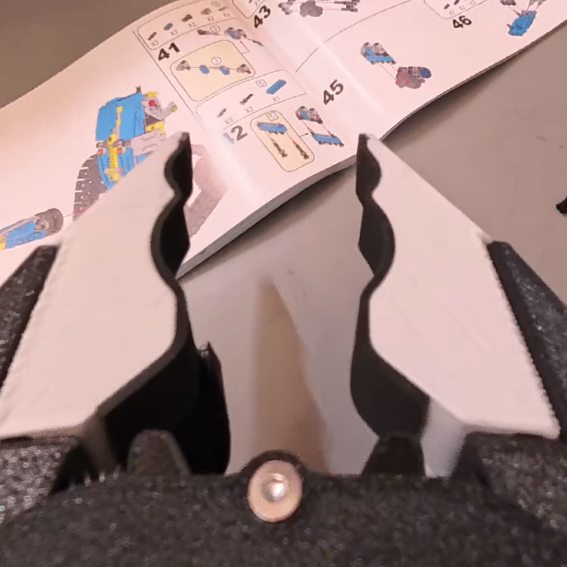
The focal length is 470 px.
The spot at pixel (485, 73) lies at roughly 22.9 cm from the camera.
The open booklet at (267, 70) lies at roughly 21.9 cm from the camera.
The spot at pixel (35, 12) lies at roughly 24.6 cm from the camera.
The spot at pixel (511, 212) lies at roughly 21.1 cm from the camera.
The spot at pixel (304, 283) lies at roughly 20.5 cm from the camera.
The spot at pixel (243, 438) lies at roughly 19.2 cm from the camera.
